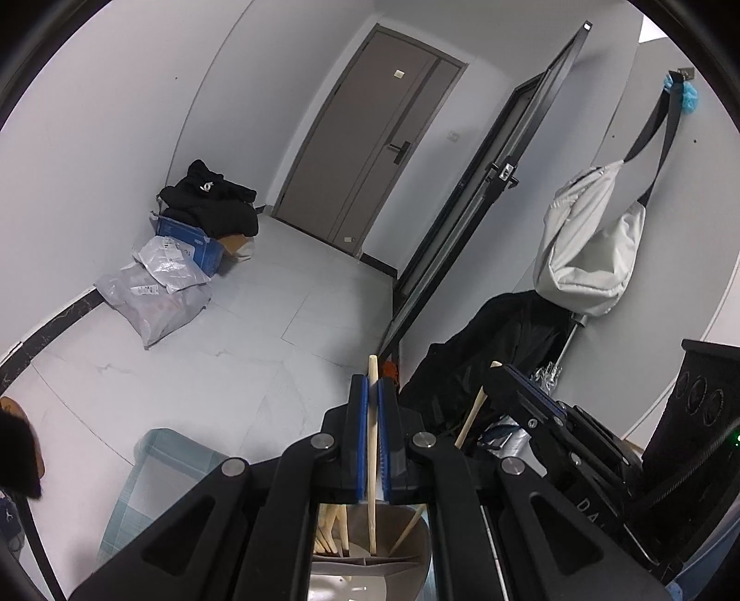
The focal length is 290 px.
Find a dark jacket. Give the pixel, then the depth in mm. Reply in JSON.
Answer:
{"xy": [490, 352], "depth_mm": 453}

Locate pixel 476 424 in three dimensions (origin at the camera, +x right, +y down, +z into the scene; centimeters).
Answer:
(20.0, 20.3, 48.0)

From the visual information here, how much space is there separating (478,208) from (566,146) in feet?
1.322

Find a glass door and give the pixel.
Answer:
[463,222]

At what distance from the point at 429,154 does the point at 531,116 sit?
1501 millimetres

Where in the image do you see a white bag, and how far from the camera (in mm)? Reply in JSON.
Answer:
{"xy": [588, 250], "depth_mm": 381}

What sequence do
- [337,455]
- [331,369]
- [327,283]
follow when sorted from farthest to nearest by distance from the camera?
1. [327,283]
2. [331,369]
3. [337,455]

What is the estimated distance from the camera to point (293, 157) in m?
2.074

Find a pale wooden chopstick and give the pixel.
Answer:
(371, 444)

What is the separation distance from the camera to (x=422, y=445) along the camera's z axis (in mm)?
79

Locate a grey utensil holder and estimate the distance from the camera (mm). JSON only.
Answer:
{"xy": [410, 550], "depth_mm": 165}

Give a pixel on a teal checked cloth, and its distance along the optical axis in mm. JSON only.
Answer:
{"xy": [153, 463], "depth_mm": 226}

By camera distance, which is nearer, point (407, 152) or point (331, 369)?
point (331, 369)

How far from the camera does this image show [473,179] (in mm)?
1776

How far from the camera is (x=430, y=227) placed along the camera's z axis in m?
2.290

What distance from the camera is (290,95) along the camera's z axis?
143.3cm

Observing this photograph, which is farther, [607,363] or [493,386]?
[607,363]

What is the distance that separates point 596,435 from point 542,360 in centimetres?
36.2

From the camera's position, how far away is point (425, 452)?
0.076 metres

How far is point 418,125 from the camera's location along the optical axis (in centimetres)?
191.1

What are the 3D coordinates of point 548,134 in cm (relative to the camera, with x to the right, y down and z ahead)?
(66.4, -67.1, 73.9)

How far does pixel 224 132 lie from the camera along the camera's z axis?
1.065m

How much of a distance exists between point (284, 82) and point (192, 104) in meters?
0.819
